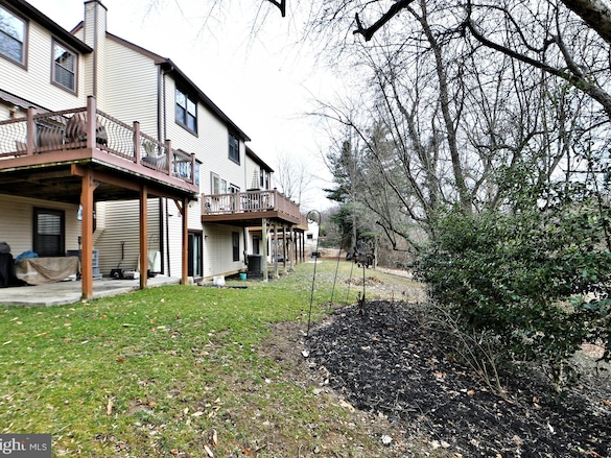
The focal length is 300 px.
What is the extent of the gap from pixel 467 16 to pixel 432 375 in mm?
5029

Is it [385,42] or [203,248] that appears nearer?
[385,42]

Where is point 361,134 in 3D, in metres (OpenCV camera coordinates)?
(1.18, -1.99, 6.33)

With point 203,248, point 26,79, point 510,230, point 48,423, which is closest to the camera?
point 48,423

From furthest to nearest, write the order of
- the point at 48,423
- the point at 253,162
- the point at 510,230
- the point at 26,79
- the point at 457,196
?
the point at 253,162 > the point at 26,79 > the point at 457,196 > the point at 510,230 > the point at 48,423

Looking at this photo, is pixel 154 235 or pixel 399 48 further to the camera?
pixel 154 235

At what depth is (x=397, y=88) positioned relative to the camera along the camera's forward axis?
19.3 ft

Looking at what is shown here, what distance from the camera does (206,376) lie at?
3.27 m

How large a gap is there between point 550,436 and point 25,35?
1340cm

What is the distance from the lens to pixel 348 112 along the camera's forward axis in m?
6.11

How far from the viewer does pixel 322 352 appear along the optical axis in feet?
14.4

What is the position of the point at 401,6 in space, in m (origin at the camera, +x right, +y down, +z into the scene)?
(1.03, -2.38, 3.23)

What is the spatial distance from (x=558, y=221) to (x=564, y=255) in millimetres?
554

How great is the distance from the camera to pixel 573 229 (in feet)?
10.2

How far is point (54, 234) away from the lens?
8916 mm

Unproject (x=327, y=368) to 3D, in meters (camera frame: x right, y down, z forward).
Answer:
(0.29, 1.82, 3.93)

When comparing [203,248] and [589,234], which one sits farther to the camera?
[203,248]

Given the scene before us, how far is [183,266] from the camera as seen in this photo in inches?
346

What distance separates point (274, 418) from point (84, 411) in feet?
5.13

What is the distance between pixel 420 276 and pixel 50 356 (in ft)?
18.1

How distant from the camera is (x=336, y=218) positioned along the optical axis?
1116 inches

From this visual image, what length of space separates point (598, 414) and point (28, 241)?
38.8ft

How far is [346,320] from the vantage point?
579 cm
